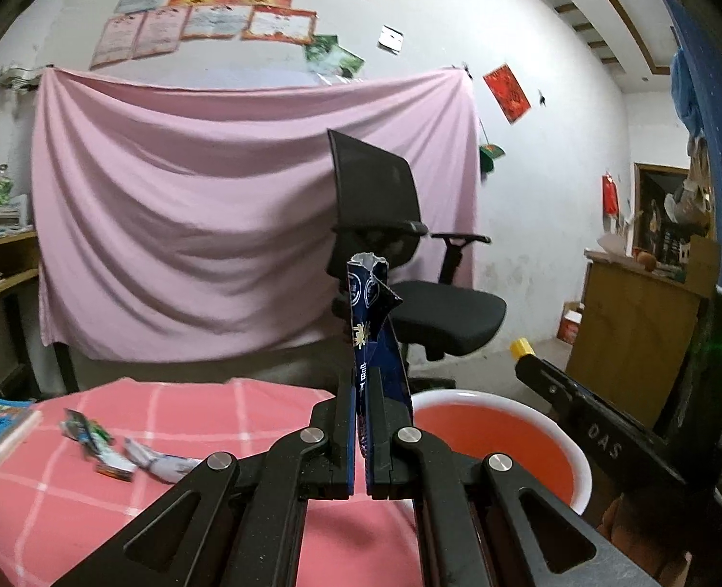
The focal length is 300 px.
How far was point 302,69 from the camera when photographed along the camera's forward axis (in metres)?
0.873

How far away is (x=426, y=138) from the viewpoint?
1.109m

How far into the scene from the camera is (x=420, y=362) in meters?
1.441

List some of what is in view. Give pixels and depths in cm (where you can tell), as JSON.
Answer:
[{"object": "basin", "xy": [577, 452]}, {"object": "white crumpled wrapper", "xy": [161, 462], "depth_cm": 17.5}, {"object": "pink sheet", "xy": [186, 207], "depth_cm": 79.6}, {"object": "black office chair", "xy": [393, 226], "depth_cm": 57.4}, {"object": "bench", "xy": [186, 410], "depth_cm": 26.5}, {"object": "dark blue torn wrapper", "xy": [373, 322], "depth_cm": 11.4}]

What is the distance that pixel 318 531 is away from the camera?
0.525 feet

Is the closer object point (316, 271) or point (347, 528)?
point (347, 528)

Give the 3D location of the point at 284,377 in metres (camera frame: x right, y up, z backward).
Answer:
(-0.313, -0.341, -1.148)

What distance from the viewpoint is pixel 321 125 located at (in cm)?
93.0

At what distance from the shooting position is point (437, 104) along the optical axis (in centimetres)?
108.7

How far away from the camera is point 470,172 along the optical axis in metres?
1.185

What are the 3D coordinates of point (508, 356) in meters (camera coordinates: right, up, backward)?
(0.909, -0.384, -1.632)

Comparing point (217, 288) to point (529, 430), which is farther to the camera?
point (217, 288)

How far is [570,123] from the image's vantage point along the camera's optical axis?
156.7 cm

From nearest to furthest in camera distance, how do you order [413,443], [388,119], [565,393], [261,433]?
1. [413,443]
2. [565,393]
3. [261,433]
4. [388,119]

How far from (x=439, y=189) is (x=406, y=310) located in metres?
0.704

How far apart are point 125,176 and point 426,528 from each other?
108.3cm

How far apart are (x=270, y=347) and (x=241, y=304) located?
193mm

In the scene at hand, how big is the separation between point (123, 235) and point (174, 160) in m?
0.299
